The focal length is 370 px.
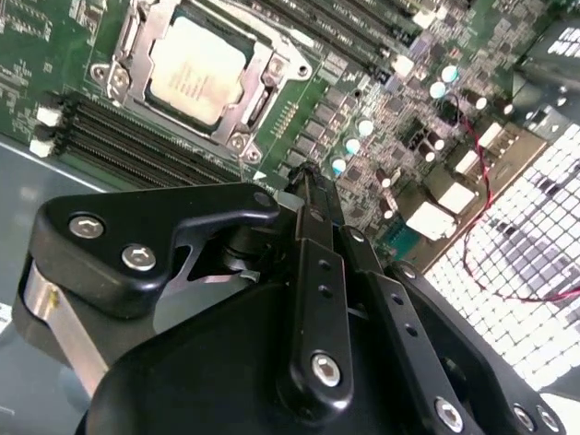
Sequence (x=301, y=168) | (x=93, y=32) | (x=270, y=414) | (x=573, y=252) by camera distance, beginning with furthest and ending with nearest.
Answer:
(x=573, y=252) → (x=93, y=32) → (x=301, y=168) → (x=270, y=414)

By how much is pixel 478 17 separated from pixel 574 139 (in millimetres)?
109

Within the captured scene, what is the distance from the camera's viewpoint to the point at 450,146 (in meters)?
0.21

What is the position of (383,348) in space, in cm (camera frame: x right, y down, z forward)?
(2.1, 3.0, 8.2)

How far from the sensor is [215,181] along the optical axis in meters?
0.23

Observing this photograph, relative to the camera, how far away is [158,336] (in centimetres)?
6.7

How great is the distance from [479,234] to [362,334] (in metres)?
0.21

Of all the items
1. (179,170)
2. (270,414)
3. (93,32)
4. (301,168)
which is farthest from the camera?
(179,170)

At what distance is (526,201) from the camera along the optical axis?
0.817ft

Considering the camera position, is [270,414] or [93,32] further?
[93,32]

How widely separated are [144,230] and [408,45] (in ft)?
0.50

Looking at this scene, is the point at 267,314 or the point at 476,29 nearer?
the point at 267,314

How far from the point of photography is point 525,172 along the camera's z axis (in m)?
0.18

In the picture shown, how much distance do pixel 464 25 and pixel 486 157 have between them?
7.0cm

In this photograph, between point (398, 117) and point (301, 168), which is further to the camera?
point (398, 117)

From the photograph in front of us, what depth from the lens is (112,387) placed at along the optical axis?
0.05 meters

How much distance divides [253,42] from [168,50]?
0.04 m

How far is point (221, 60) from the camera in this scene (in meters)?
0.18

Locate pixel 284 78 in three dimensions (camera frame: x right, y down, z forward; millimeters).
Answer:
(-3, -73, 192)

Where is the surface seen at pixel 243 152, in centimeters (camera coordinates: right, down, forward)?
(-2.7, -3.8, 21.4)

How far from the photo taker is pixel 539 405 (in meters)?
0.09

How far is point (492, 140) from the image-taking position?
197 millimetres

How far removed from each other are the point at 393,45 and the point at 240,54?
76mm
